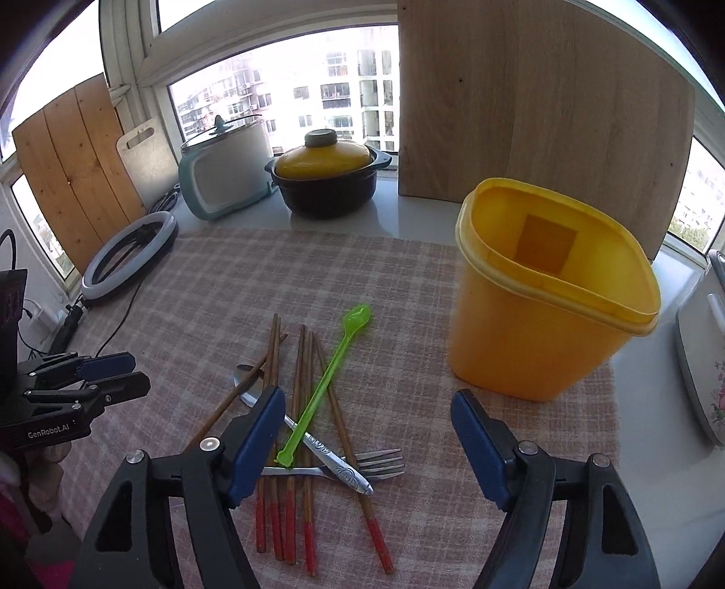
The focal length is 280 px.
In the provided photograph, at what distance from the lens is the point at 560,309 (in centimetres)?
11.1

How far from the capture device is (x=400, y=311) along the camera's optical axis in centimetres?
28.2

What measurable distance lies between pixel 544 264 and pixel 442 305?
114mm

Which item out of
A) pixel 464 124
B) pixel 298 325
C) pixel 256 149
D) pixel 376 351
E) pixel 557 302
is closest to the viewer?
pixel 557 302

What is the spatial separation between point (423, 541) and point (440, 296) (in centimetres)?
23.6

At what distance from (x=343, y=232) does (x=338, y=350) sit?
7.59 inches

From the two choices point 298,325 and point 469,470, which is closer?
point 469,470

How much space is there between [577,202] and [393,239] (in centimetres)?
23.5

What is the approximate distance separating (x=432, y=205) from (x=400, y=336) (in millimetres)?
253

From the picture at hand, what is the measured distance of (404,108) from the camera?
1.069ft

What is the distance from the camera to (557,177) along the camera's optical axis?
32.1 cm

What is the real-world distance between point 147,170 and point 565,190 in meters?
0.894

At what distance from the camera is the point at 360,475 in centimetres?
17.4

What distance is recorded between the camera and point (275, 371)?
24.0cm

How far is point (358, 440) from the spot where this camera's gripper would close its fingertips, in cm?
10.1

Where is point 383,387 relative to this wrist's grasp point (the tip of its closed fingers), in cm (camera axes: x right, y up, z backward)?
(1.5, -2.6, -10.5)

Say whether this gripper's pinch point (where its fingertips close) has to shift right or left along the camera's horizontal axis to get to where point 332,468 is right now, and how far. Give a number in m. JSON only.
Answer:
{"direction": "left", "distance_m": 0.024}

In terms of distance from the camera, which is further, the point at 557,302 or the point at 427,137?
the point at 427,137

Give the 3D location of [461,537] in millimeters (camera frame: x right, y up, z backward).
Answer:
(72, -166, -148)

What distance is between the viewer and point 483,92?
27.2cm

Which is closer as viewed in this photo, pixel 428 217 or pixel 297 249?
pixel 297 249

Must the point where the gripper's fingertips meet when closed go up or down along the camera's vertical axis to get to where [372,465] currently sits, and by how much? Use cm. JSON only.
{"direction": "down", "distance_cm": 7.9}

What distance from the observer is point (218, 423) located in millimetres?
217

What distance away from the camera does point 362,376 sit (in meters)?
0.241

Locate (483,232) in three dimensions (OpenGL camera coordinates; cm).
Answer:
(9.2, 6.3, -19.5)

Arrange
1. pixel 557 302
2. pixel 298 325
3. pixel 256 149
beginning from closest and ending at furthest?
pixel 557 302, pixel 298 325, pixel 256 149

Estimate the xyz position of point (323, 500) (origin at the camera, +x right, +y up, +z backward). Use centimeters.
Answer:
(-3.1, -14.2, -17.7)
